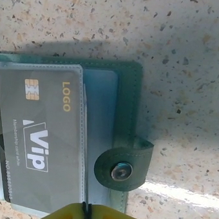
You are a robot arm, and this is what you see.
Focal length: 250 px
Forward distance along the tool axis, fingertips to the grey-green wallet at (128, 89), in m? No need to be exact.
About 0.06 metres along the axis.
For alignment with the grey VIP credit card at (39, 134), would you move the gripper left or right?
My answer: left.
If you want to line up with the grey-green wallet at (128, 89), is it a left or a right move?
It's right for the grey-green wallet at (128, 89).
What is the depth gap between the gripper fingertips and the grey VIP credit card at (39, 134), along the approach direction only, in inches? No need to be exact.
Still 2 inches.
